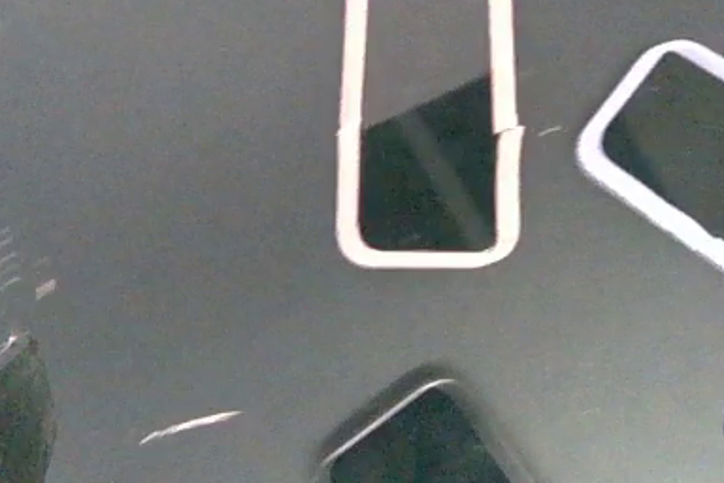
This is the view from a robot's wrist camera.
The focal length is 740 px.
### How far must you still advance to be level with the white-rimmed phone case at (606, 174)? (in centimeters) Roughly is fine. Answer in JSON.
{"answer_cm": 23}

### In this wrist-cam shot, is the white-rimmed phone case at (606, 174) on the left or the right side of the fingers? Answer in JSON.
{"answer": "right"}

